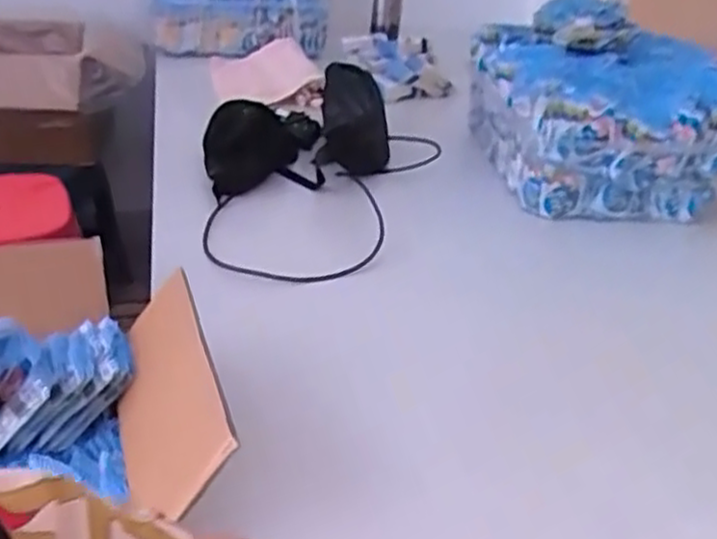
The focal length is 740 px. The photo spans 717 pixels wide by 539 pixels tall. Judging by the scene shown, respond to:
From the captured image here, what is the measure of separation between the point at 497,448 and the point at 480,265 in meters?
0.283

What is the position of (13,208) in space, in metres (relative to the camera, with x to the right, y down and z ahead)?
(-0.639, -0.112, 1.341)

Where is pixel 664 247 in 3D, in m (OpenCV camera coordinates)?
(0.458, -0.033, 1.144)

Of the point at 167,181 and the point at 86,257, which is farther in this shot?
the point at 167,181

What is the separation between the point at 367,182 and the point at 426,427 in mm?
431

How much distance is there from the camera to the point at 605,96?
1022 millimetres

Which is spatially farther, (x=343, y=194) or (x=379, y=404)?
(x=343, y=194)

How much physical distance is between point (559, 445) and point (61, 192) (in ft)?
3.238

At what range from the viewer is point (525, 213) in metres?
1.125

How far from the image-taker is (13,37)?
1544 millimetres

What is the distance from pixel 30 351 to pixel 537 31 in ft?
3.049

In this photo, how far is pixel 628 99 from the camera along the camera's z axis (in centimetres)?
103.1

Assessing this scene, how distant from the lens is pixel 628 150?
1.056m

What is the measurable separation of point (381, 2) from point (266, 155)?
31.44 inches

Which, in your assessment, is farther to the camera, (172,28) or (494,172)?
(172,28)

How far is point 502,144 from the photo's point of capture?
48.02 inches

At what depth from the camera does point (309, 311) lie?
871 mm

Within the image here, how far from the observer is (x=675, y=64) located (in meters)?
1.135

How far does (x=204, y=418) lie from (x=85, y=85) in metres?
1.048

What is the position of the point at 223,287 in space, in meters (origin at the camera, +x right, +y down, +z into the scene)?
(-0.158, 0.021, 0.858)

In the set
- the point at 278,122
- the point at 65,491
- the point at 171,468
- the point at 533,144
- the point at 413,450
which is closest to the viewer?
the point at 65,491

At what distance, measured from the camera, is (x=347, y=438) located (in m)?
0.848

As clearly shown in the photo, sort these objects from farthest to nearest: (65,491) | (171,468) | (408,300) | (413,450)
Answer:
1. (408,300)
2. (413,450)
3. (171,468)
4. (65,491)
